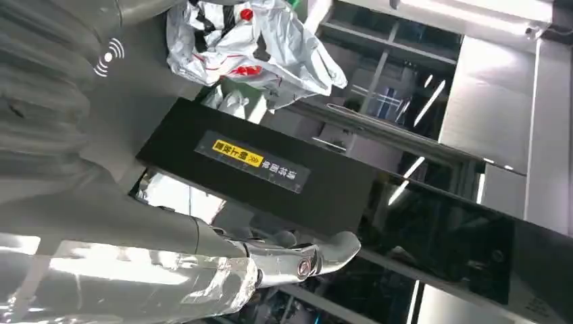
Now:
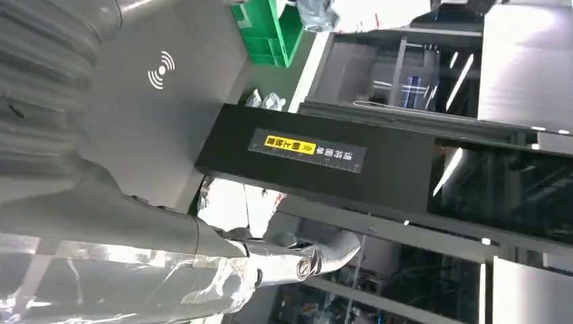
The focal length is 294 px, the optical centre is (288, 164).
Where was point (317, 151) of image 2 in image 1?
[263, 164]
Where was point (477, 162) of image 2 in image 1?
[409, 201]
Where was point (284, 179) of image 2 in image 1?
[226, 187]
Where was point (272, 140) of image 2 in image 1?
[221, 145]
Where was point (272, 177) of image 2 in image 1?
[214, 184]
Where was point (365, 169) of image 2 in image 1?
[306, 191]
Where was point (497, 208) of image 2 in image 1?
[417, 248]
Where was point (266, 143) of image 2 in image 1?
[214, 147]
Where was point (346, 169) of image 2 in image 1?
[288, 187]
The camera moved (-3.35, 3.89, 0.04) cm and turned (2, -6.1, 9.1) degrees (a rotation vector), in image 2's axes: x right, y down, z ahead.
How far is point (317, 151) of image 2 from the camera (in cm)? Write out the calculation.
Same point in image 1: (263, 164)
Lens distortion: small
With the camera's turn undone = (263, 164) rotated by (-2, 6.1, -9.1) degrees = (295, 176)
Parallax in y = 176 - 151 = 25 px
Pixels from centre = 176 - 164 = 12 px
Depth = (focal length * move down - pixels from centre * move ahead) / parallax = (294 * 3.89 - 12 * 0.04) / 25 = (1143.66 - 0.48) / 25 = 1143.18 / 25 = 45.7 cm
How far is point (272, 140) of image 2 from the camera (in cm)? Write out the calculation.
Same point in image 1: (221, 145)
Lens distortion: small
With the camera's turn undone = (221, 145) rotated by (-2, 6.1, -9.1) degrees = (252, 164)
Parallax in y = 164 - 140 = 24 px
Pixels from centre = 164 - 164 = 0 px
Depth = (focal length * move down - pixels from centre * move ahead) / parallax = (294 * 3.89 - 0 * 0.04) / 24 = (1143.66 - 0) / 24 = 1143.66 / 24 = 47.7 cm
